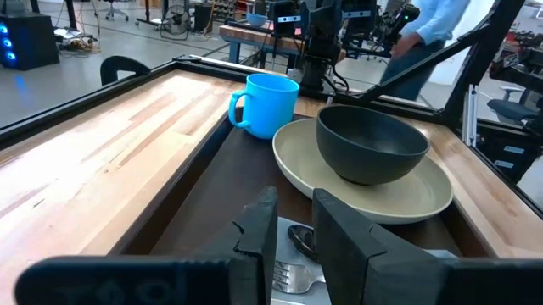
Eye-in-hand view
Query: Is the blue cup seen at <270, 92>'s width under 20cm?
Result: Yes.
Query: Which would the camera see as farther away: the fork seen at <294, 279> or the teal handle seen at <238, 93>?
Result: The teal handle.
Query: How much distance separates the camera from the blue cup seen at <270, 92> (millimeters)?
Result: ~406mm.
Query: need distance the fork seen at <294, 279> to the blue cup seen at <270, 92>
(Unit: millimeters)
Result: ~266mm.
